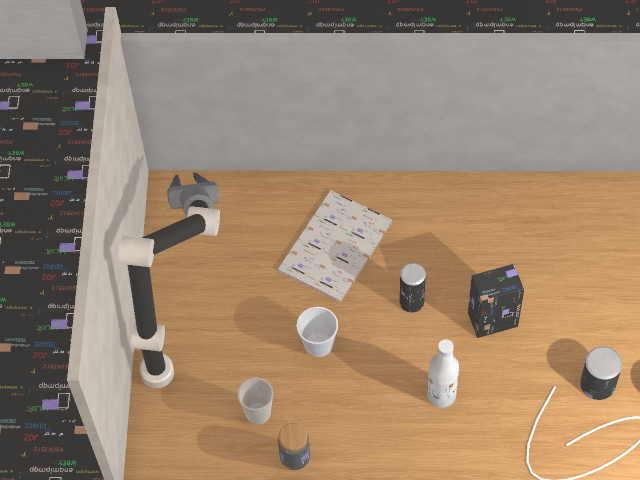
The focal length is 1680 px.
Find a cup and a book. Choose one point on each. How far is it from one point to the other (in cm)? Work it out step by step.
Cup: pixel (317, 330), depth ≈ 359.1 cm
Book: pixel (335, 246), depth ≈ 369.2 cm
Difference in the image plane ≈ 18.3 cm
Depth difference = 369.2 − 359.1 = 10.1 cm
Total distance = √(difference in the image plane² + depth difference²) = √(18.3² + 10.1²) = 20.9 cm
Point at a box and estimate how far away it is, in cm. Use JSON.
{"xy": [495, 300], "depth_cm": 345.0}
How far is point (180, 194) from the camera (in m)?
3.484
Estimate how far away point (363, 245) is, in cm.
369.1
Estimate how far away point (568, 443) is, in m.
3.454
